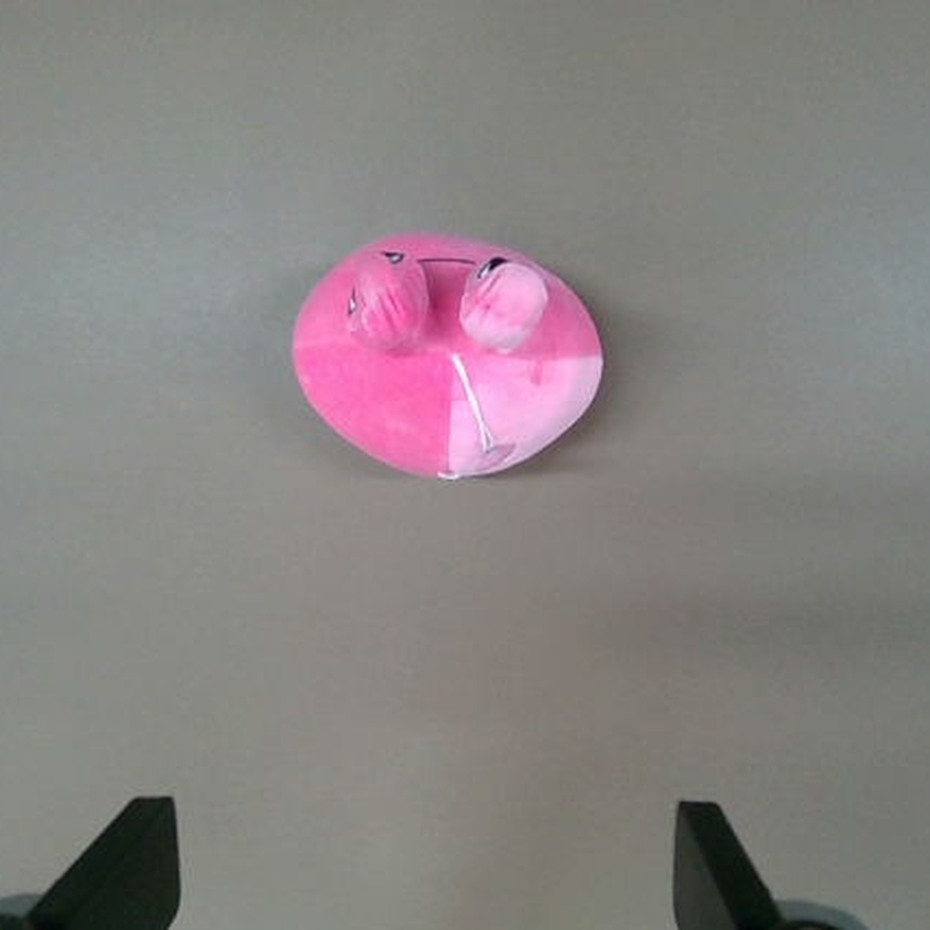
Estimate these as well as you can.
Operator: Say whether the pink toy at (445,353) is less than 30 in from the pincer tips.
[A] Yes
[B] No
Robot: A
